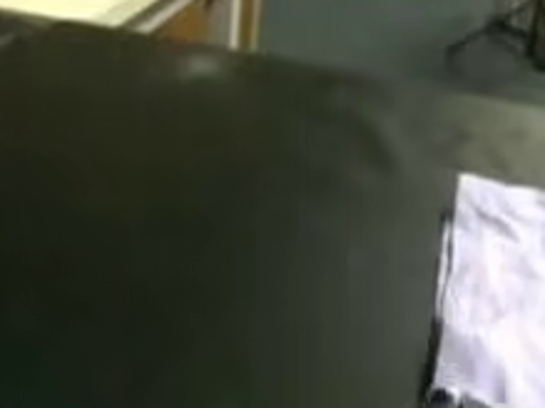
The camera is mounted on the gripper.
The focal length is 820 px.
### Along the viewing direction, how far away is the spot at 506,83?
approximately 3195 mm

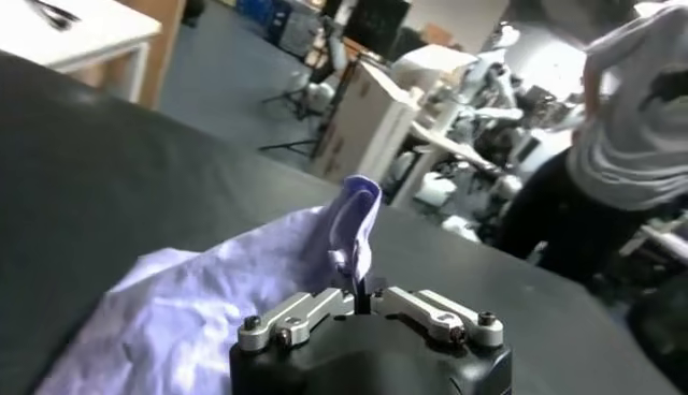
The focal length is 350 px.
### Along the viewing direction, how far away is the spot at 195,248?
approximately 372 mm

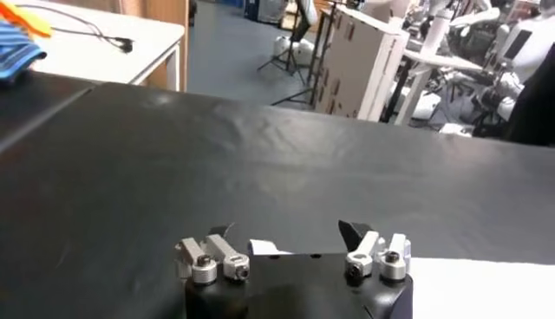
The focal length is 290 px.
### Along the viewing direction, how far away is the spot at 88,268?
approximately 234 mm

